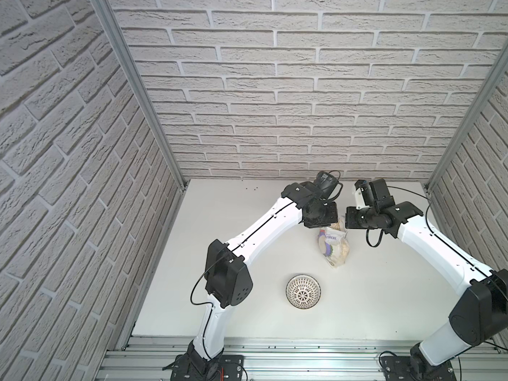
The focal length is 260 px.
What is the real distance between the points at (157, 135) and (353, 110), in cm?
77.0
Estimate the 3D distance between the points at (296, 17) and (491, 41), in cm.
60.6
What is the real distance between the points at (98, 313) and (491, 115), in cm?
138.7
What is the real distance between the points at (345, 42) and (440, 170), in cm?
70.7
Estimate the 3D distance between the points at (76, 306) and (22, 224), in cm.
25.7
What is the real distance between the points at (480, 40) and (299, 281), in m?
0.945
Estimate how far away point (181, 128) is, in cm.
104.1
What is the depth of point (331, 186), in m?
0.682
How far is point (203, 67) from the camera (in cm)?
85.9
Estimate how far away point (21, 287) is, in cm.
52.5
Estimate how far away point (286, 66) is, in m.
0.853
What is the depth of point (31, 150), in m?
0.537
